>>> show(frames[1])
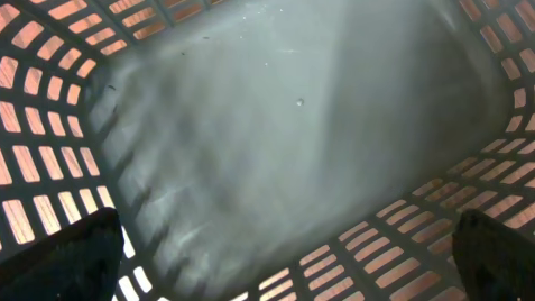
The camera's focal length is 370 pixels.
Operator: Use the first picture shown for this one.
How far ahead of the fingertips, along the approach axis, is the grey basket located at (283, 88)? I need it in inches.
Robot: 8.2 inches.
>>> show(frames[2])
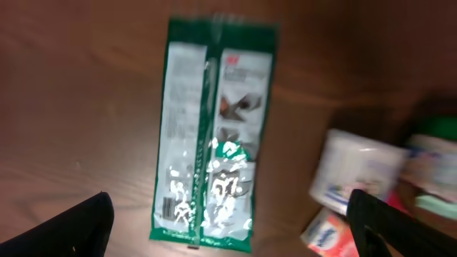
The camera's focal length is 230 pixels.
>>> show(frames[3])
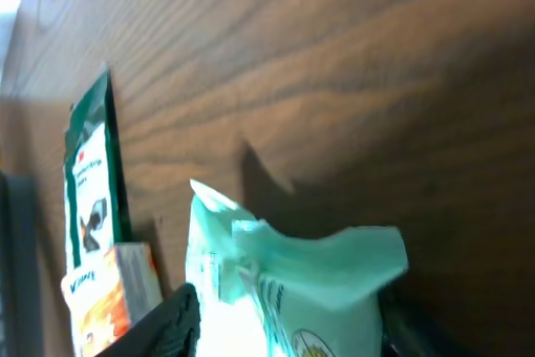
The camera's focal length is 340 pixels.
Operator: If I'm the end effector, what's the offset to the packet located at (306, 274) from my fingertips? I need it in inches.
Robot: Right by 0.3 inches; up by 0.4 inches; forward by 0.1 inches.
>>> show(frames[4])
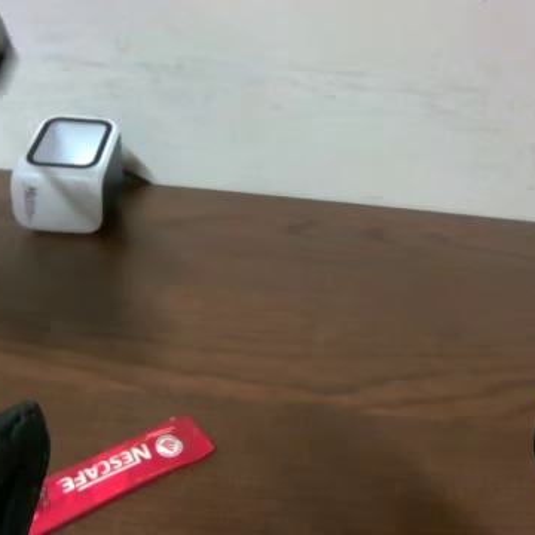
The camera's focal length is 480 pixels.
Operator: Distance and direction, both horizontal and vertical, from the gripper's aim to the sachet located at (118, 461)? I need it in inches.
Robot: Left by 3.6 inches; down by 5.4 inches.
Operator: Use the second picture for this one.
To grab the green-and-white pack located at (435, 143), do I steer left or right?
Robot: Right.
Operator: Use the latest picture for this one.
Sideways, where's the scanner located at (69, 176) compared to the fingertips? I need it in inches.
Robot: Left by 8.2 inches.
